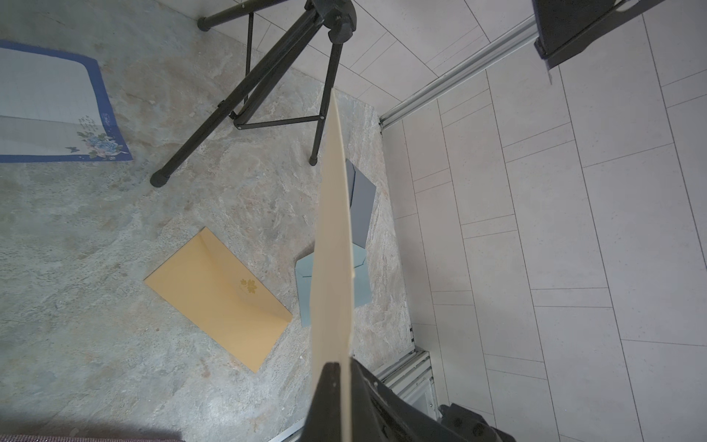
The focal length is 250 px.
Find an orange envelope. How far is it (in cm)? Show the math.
Location: (202, 280)
Opposite edges: (174, 254), (277, 339)
Span in the image = √((277 − 174)² + (339 − 254)²) = 134 px
Physical span ≈ 21.6 cm
Depth = focal length × physical span / span in the image = 250 × 21.6 / 134 = 40.3 cm
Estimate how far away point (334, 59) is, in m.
0.325
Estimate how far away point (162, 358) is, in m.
0.337
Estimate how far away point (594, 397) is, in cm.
52.7
